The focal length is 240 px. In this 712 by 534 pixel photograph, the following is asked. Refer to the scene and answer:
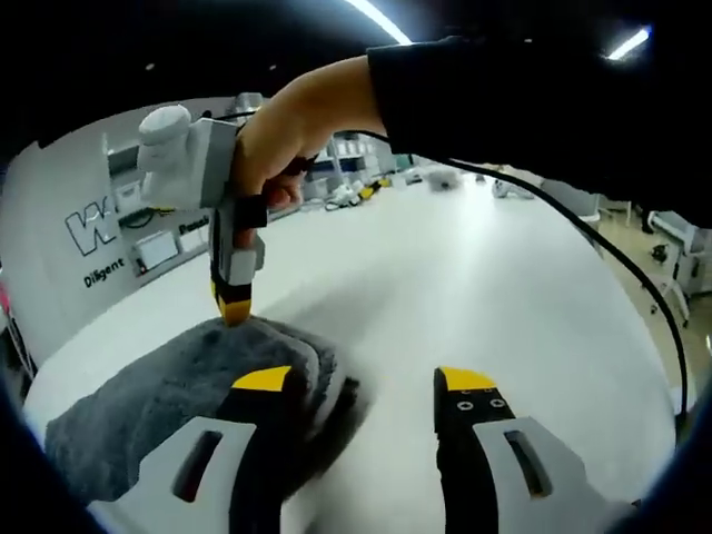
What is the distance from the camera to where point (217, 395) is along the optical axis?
105 mm

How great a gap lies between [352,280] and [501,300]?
0.162 m

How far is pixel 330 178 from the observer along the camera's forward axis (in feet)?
11.757

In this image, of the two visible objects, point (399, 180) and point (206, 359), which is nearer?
point (206, 359)

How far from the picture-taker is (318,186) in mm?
3272

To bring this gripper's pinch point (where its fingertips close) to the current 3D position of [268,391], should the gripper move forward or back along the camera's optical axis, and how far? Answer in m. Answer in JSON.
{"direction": "back", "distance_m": 0.040}

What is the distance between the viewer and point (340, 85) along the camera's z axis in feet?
0.382

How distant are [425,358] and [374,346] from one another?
0.126ft

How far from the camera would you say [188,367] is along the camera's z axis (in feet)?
0.412

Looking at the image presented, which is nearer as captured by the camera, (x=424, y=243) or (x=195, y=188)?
(x=195, y=188)

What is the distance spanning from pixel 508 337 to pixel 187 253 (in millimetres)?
2360

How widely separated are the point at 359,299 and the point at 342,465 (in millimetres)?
157

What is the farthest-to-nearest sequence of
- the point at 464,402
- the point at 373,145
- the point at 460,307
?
the point at 373,145 → the point at 460,307 → the point at 464,402

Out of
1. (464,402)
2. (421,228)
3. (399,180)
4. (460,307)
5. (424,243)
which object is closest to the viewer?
(464,402)

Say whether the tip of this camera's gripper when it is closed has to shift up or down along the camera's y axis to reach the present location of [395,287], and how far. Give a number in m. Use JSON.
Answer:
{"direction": "up", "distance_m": 0.029}

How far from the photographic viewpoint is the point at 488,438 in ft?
0.168

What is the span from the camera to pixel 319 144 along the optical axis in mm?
156

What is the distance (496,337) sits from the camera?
0.131m

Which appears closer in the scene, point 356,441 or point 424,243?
point 356,441

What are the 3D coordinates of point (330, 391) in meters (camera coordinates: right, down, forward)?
(-0.014, 0.063, 0.106)

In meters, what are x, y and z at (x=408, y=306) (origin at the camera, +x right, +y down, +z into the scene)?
(0.041, 0.034, 0.194)

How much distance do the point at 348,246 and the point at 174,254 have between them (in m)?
2.198

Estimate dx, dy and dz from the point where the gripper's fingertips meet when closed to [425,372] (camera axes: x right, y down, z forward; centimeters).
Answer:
(4.1, 1.2, 0.1)

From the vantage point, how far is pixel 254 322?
17.7 centimetres

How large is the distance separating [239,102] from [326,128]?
289.8 cm

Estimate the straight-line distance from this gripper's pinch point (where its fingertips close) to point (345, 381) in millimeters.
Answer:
24

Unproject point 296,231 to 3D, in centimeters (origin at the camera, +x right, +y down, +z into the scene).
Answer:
(-18.9, -10.2, 68.5)
